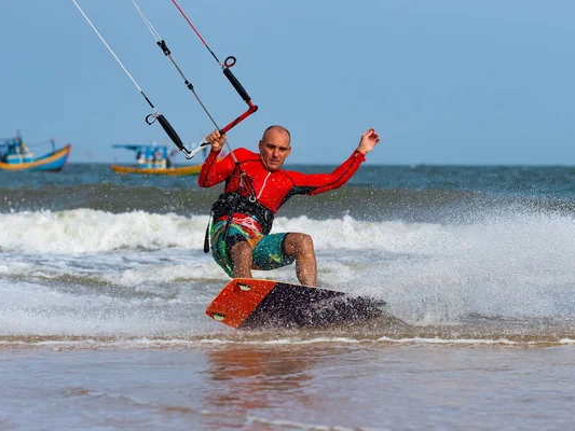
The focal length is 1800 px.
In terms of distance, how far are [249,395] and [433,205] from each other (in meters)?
32.0

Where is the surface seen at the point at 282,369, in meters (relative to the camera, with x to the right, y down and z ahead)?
(-0.03, 0.92, 10.72)

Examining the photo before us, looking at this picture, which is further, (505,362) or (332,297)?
(332,297)

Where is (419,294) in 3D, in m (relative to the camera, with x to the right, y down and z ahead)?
(1.18, 0.71, 16.05)

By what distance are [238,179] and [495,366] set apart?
362cm

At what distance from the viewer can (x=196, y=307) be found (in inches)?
676

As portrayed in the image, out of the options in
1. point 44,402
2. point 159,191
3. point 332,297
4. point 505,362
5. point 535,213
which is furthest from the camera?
point 159,191

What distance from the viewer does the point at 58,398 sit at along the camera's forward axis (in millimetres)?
9251

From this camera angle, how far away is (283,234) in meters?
13.6

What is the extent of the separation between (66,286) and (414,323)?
6930 mm

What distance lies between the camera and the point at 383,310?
14432mm

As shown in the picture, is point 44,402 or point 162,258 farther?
point 162,258

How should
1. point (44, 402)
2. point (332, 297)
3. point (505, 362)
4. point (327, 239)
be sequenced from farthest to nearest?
1. point (327, 239)
2. point (332, 297)
3. point (505, 362)
4. point (44, 402)

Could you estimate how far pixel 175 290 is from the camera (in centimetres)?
2010

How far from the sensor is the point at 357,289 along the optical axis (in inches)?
654

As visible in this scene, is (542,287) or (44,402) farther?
(542,287)

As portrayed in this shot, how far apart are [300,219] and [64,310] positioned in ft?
55.9

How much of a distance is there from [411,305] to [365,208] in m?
23.7

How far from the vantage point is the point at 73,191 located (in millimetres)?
44697

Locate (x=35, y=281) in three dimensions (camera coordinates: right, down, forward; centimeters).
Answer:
(-287, 76, 2048)

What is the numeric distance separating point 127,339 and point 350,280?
7.13 meters

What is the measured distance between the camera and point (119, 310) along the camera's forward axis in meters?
16.4

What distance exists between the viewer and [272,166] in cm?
1395
